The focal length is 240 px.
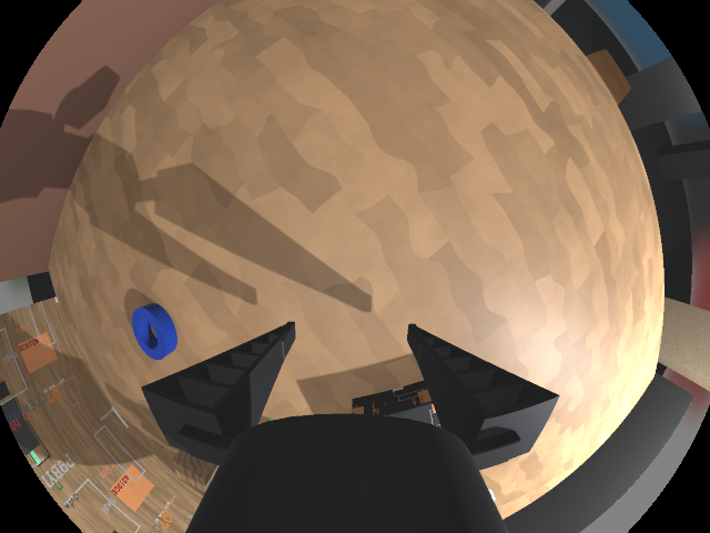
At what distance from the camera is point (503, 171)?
0.528 feet

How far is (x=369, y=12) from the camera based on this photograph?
139mm

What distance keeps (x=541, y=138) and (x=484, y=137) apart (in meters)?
0.073

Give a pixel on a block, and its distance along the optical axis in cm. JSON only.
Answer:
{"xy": [193, 470], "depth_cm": 16.7}

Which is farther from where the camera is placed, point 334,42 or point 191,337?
point 191,337

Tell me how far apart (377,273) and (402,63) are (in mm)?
184

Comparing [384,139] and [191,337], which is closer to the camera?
[384,139]

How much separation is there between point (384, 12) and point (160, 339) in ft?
1.293

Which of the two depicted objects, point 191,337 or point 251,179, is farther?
point 191,337

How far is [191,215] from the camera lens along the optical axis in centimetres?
17.1

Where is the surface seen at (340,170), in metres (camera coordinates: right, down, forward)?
(-0.011, -0.071, 0.165)

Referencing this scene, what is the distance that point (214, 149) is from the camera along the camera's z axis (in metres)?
0.163

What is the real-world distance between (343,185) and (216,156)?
0.115 m

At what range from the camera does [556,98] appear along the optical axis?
0.474ft

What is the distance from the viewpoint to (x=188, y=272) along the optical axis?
0.178m

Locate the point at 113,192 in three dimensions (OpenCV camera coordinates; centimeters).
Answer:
(-28.9, -8.8, 16.8)

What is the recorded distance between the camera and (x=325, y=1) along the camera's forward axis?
136mm

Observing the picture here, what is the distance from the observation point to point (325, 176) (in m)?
0.165
